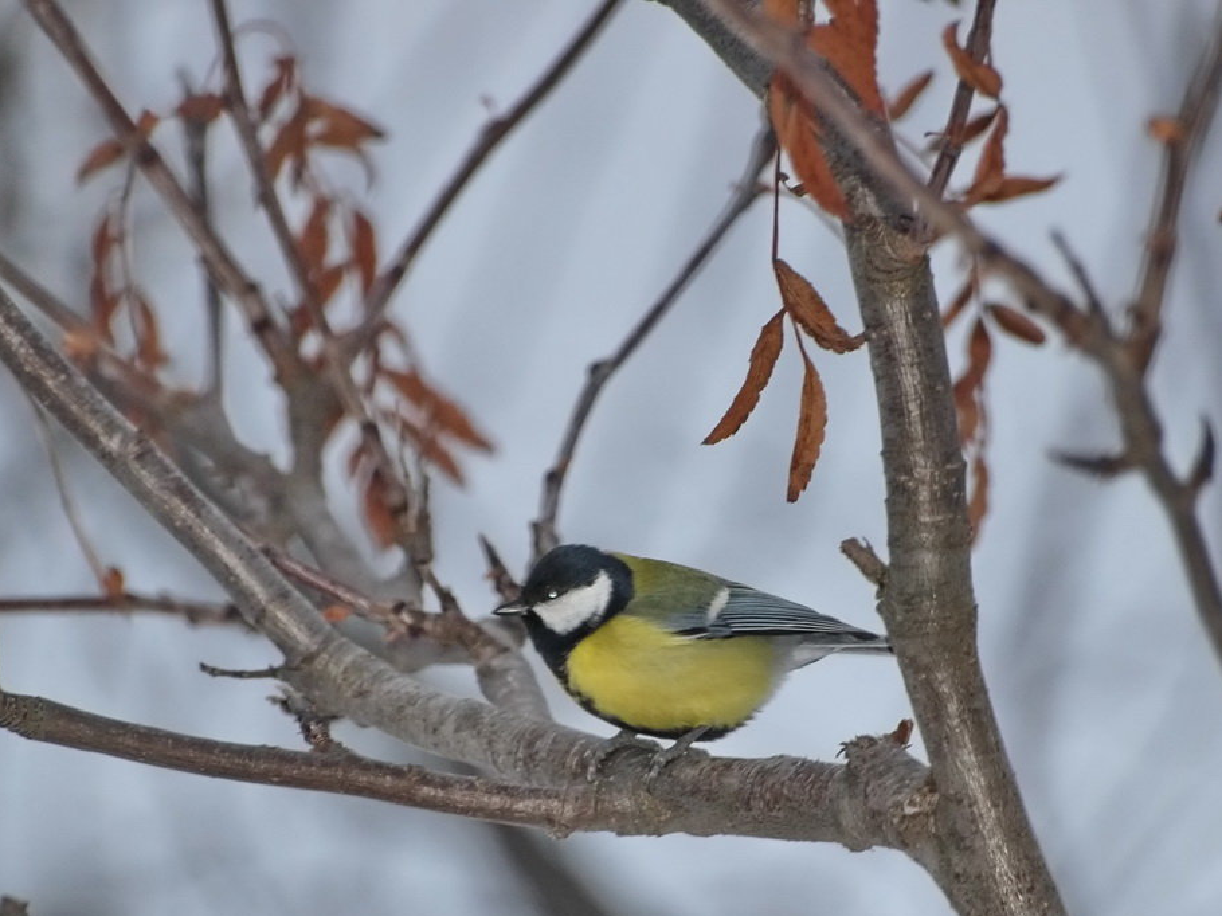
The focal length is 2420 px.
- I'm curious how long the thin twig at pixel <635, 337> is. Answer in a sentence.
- It measures roughly 16.3 cm.
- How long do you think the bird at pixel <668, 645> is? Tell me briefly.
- Approximately 14.9 cm.
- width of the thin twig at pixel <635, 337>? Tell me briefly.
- roughly 0.5 cm
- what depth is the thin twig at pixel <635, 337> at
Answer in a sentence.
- It's roughly 80.7 cm from the lens.
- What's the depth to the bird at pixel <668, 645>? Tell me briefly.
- Roughly 90.5 cm from the viewpoint.
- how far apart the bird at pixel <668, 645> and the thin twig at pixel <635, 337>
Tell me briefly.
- ~14.6 cm
